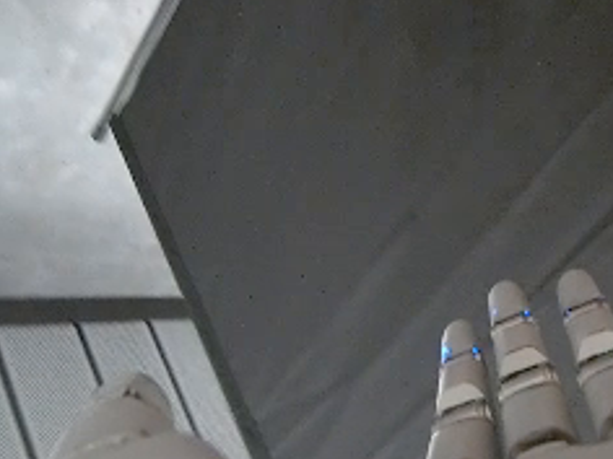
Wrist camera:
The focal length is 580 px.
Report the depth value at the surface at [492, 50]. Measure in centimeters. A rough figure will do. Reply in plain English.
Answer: The distance between the lens and the surface at [492, 50] is 63 cm.
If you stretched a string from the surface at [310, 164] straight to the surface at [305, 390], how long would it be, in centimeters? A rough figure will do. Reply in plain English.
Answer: The direct distance between the surface at [310, 164] and the surface at [305, 390] works out to 28 cm.
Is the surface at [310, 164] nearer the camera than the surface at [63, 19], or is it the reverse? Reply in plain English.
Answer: Comparing how far the surface at [310, 164] and the surface at [63, 19] are from the camera, the nearer is the surface at [310, 164].
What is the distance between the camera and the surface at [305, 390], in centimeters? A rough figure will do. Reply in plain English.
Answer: From the lens, the surface at [305, 390] is about 80 cm away.
